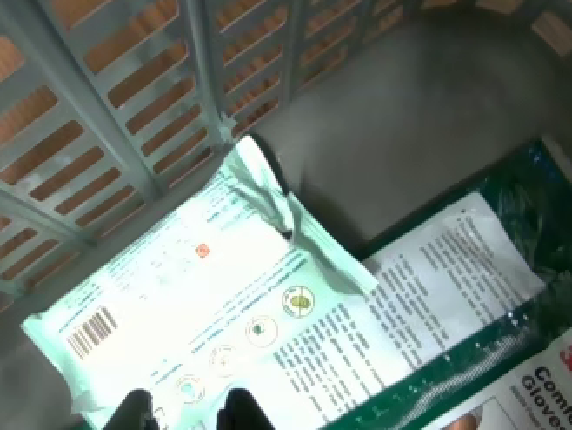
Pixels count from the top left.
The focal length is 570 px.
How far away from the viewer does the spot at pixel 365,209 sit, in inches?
10.5 in
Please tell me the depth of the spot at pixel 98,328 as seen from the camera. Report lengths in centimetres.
23.0 cm
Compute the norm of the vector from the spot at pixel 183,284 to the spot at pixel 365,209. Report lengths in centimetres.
9.1 cm
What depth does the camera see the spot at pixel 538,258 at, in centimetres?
26.9 cm
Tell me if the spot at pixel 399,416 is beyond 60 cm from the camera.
No
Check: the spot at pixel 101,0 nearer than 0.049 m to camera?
No
